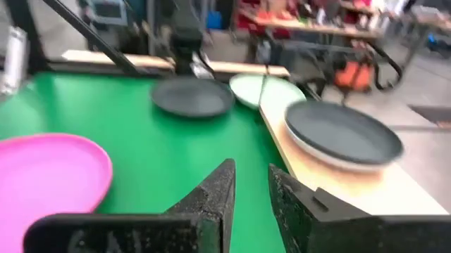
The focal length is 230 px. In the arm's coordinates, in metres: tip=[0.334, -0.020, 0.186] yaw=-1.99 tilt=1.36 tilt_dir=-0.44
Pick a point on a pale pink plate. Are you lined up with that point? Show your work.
Pale pink plate: at (57, 168)
Spot straight below the gripper: below the image
Offset right in the image ~ -0.226 m
Offset up in the image ~ 0.147 m
Image right, in the arm's axes = (cos(yaw), sin(yaw)) = (cos(-1.99), sin(-1.99)) = (-0.407, -0.913)
Image up, in the arm's axes = (-sin(yaw), cos(yaw)) = (0.913, -0.407)
Move = offset right * image right + offset up * image up = -0.226 * (-0.407, -0.913) + 0.147 * (0.913, -0.407) = (0.226, 0.147) m
Goal = tip + move = (0.334, -0.020) + (0.226, 0.147) = (0.560, 0.127) m
Distance to move = sqrt(0.226**2 + 0.147**2) = 0.270 m
Lined up (within 0.02 m)? 0.270 >= 0.02, so no
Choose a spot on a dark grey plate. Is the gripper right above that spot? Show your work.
Dark grey plate: at (192, 97)
Spot straight below the gripper: below the image
Offset right in the image ~ -0.075 m
Offset up in the image ~ 0.400 m
Image right, in the arm's axes = (cos(yaw), sin(yaw)) = (cos(-1.99), sin(-1.99)) = (-0.407, -0.913)
Image up, in the arm's axes = (-sin(yaw), cos(yaw)) = (0.913, -0.407)
Move = offset right * image right + offset up * image up = -0.075 * (-0.407, -0.913) + 0.400 * (0.913, -0.407) = (0.396, -0.094) m
Goal = tip + move = (0.334, -0.020) + (0.396, -0.094) = (0.730, -0.114) m
Distance to move = sqrt(0.396**2 + (-0.094)**2) = 0.407 m
Lined up (within 0.02 m)? 0.407 >= 0.02, so no
